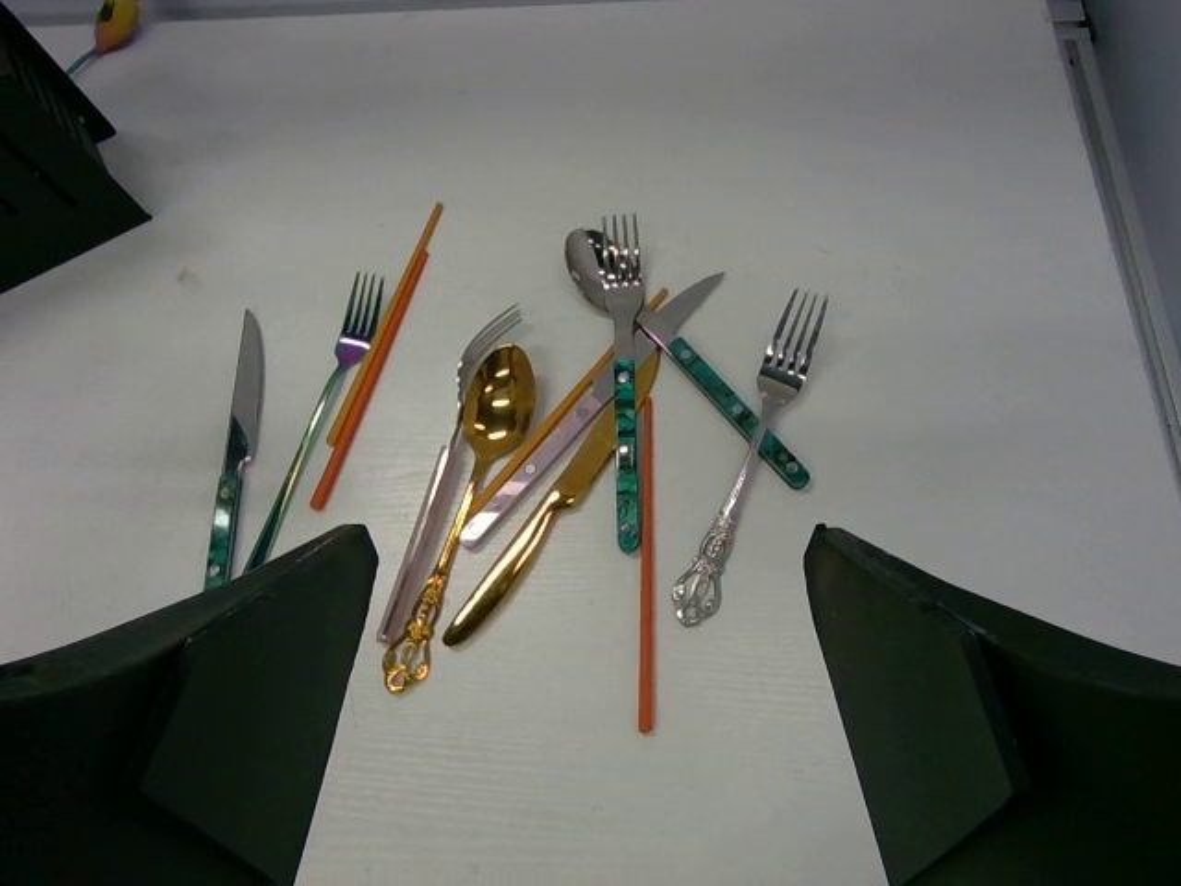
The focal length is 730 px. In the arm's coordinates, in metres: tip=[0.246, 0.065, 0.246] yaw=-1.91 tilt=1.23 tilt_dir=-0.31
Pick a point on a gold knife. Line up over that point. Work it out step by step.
Gold knife: pixel (593, 456)
Spot straight below the gripper: (626, 654)
Gap right in the picture ≈ -0.016 m
Gap up in the picture ≈ 0.110 m
Picture right, in the arm's axes = (cos(yaw), sin(yaw)) = (cos(-1.91), sin(-1.91)) = (-0.333, -0.943)
Picture up, in the arm's axes = (-sin(yaw), cos(yaw)) = (0.943, -0.333)
Move = gap right * picture right + gap up * picture up = -0.016 * (-0.333, -0.943) + 0.110 * (0.943, -0.333) = (0.109, -0.022) m
Target = tip + move = (0.246, 0.065) + (0.109, -0.022) = (0.355, 0.043) m
Distance to move = sqrt(0.109^2 + (-0.022)^2) = 0.111 m
Lined up to begin with (within 0.02 m)? 0.111 >= 0.02, so no
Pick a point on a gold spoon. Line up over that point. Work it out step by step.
Gold spoon: pixel (502, 395)
Spot straight below the gripper: (626, 654)
Gap right in the picture ≈ -0.067 m
Gap up in the picture ≈ 0.141 m
Picture right, in the arm's axes = (cos(yaw), sin(yaw)) = (cos(-1.91), sin(-1.91)) = (-0.333, -0.943)
Picture up, in the arm's axes = (-sin(yaw), cos(yaw)) = (0.943, -0.333)
Move = gap right * picture right + gap up * picture up = -0.067 * (-0.333, -0.943) + 0.141 * (0.943, -0.333) = (0.155, 0.016) m
Target = tip + move = (0.246, 0.065) + (0.155, 0.016) = (0.401, 0.081) m
Distance to move = sqrt(0.155^2 + 0.016^2) = 0.156 m
Lined up to begin with (within 0.02 m)? 0.156 >= 0.02, so no
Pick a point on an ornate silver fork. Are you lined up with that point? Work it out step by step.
Ornate silver fork: pixel (788, 351)
Spot straight below the gripper: (626, 654)
Gap right in the picture ≈ 0.101 m
Gap up in the picture ≈ 0.173 m
Picture right, in the arm's axes = (cos(yaw), sin(yaw)) = (cos(-1.91), sin(-1.91)) = (-0.333, -0.943)
Picture up, in the arm's axes = (-sin(yaw), cos(yaw)) = (0.943, -0.333)
Move = gap right * picture right + gap up * picture up = 0.101 * (-0.333, -0.943) + 0.173 * (0.943, -0.333) = (0.130, -0.153) m
Target = tip + move = (0.246, 0.065) + (0.130, -0.153) = (0.376, -0.088) m
Distance to move = sqrt(0.130^2 + (-0.153)^2) = 0.201 m
Lined up (within 0.02 m)? 0.201 >= 0.02, so no
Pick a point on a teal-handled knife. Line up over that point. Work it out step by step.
Teal-handled knife: pixel (248, 383)
Spot straight below the gripper: (626, 654)
Gap right in the picture ≈ -0.237 m
Gap up in the picture ≈ 0.168 m
Picture right, in the arm's axes = (cos(yaw), sin(yaw)) = (cos(-1.91), sin(-1.91)) = (-0.333, -0.943)
Picture up, in the arm's axes = (-sin(yaw), cos(yaw)) = (0.943, -0.333)
Move = gap right * picture right + gap up * picture up = -0.237 * (-0.333, -0.943) + 0.168 * (0.943, -0.333) = (0.237, 0.168) m
Target = tip + move = (0.246, 0.065) + (0.237, 0.168) = (0.483, 0.233) m
Distance to move = sqrt(0.237^2 + 0.168^2) = 0.291 m
Lined up to begin with (within 0.02 m)? 0.291 >= 0.02, so no
